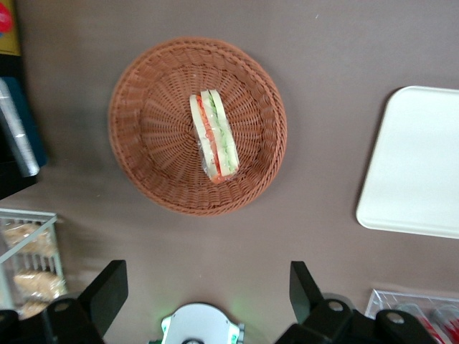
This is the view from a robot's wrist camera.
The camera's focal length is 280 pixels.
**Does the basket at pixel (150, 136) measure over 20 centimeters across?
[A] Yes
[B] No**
A

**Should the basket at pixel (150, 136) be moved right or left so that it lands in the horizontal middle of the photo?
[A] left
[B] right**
B

